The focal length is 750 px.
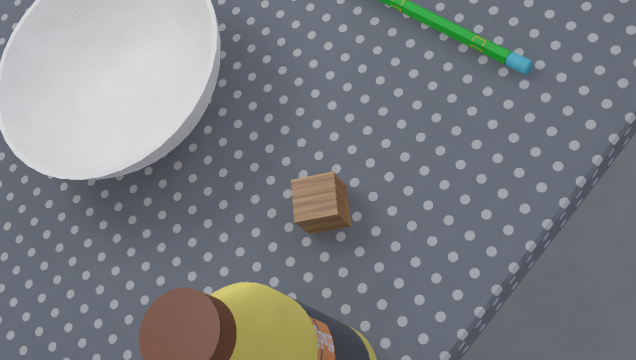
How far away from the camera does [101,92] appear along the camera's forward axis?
1.649 feet

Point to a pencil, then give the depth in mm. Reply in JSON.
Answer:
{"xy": [441, 24], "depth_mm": 432}

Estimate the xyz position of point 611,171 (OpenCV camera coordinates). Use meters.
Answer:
(0.449, -0.013, 1.131)

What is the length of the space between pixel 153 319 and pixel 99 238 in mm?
227

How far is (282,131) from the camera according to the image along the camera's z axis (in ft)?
1.487

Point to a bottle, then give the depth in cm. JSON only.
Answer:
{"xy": [258, 354], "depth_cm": 27.1}

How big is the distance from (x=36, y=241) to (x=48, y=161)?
0.062 meters

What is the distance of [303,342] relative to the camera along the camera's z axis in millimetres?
289

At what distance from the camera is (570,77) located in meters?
0.405

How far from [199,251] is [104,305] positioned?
0.217 feet

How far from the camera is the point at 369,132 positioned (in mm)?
434

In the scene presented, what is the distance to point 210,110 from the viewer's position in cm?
47.5

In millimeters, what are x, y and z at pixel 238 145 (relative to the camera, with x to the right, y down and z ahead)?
(-48, -21, 460)

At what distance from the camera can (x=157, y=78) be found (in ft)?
1.614

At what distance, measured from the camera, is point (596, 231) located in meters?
1.110

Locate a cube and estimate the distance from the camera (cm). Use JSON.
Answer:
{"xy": [321, 203], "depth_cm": 40.2}

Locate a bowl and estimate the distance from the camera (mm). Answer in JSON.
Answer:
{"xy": [109, 67], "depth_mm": 507}
